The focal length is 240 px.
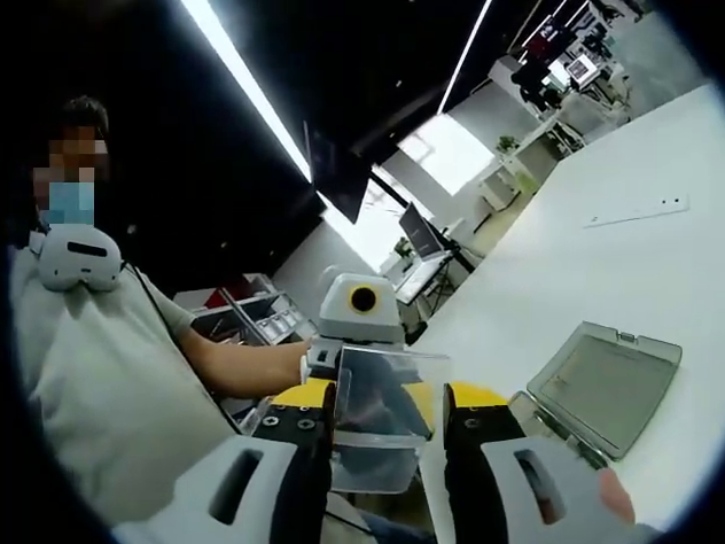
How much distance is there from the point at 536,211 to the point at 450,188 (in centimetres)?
383.5

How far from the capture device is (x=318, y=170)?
1056 millimetres

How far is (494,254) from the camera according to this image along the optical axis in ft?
2.537

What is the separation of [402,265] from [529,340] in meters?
2.583

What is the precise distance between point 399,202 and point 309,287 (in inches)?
139.09

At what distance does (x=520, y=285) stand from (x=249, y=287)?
3101 millimetres

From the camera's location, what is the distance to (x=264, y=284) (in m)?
3.113

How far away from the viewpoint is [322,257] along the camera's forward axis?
429.9 centimetres

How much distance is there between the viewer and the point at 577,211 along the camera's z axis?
42.9 centimetres

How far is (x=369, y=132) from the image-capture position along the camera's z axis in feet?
11.269

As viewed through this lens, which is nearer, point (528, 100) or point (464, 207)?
point (528, 100)

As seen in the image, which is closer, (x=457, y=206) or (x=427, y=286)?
(x=427, y=286)

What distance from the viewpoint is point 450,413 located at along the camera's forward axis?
7.9cm

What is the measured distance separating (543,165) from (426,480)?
413.0cm

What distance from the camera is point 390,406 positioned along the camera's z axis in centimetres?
11.0

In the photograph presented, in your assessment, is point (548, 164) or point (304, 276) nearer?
point (548, 164)

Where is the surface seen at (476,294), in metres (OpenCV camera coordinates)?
(0.337, 0.066, 0.659)

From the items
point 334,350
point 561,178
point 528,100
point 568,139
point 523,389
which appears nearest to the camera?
point 334,350

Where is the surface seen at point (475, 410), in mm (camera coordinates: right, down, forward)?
(42, 52, 73)

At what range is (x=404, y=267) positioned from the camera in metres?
2.876

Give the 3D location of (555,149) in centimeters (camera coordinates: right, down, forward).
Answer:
(310.7, -205.1, 263.6)

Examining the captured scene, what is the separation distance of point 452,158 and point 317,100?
9.611ft

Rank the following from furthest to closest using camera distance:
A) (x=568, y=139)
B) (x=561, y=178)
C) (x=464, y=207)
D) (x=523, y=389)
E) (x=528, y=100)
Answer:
(x=464, y=207) > (x=528, y=100) > (x=568, y=139) > (x=561, y=178) > (x=523, y=389)
